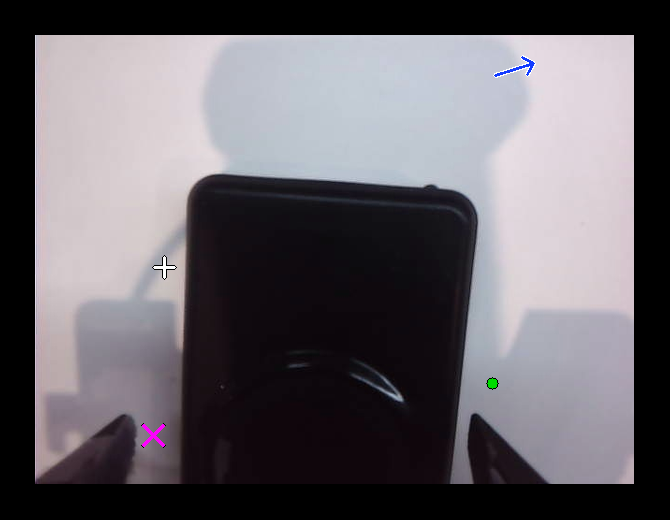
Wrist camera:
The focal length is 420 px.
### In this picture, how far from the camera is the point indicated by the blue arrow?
11 centimeters

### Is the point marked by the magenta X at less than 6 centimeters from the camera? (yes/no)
No

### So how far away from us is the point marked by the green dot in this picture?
12 centimeters

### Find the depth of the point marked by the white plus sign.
12 centimeters

